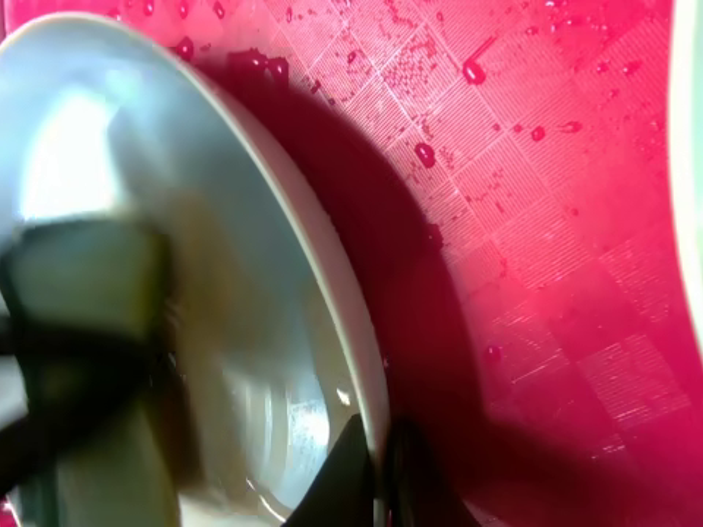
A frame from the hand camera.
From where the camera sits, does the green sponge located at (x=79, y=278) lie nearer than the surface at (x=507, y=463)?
No.
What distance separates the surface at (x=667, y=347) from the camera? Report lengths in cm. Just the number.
6.6
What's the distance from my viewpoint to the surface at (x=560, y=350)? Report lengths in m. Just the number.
0.076
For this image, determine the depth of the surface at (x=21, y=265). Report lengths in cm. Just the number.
11.1
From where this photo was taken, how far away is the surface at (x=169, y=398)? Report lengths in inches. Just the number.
5.2
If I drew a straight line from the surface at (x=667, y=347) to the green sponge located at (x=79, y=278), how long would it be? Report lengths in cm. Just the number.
11.9
